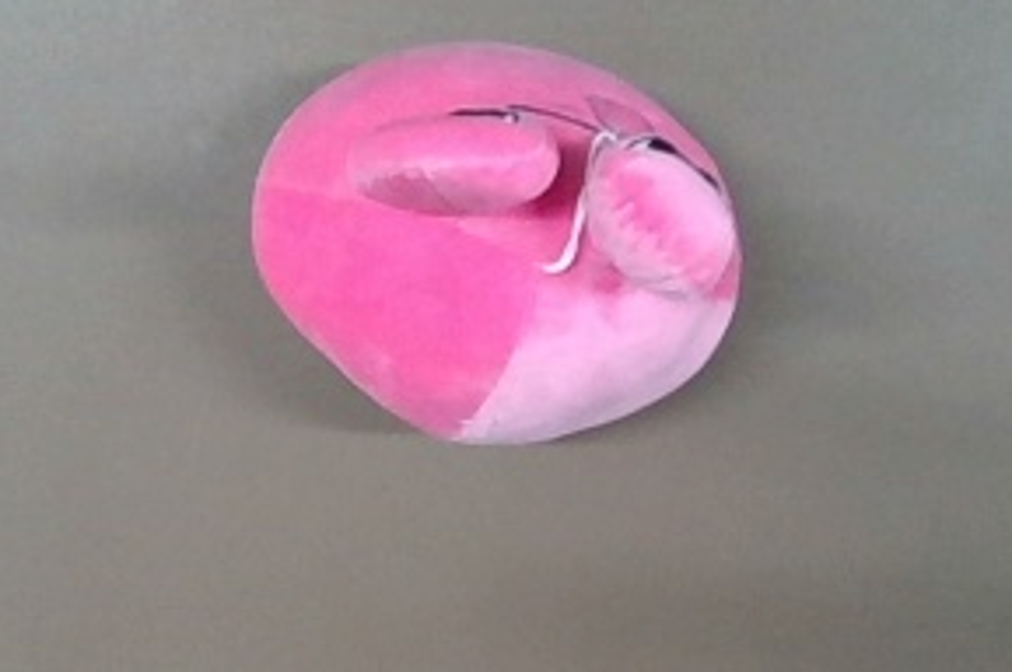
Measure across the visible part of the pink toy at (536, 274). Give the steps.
Actual span ≈ 16.1 cm
Edge pixels: (341, 79), (661, 398)
Span in the image = √((661 - 341)² + (398 - 79)²) = 452 px
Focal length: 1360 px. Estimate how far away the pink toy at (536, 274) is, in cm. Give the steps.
Depth = focal length × actual span / span in the image = 1360 × 16.1 / 452 = 48.4 cm
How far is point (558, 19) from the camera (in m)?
0.56
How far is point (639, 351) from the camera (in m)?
0.46
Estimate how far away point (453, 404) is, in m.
0.48
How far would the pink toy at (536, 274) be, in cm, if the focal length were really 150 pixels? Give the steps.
Depth = focal length × actual span / span in the image = 150 × 16.1 / 452 = 5.3 cm
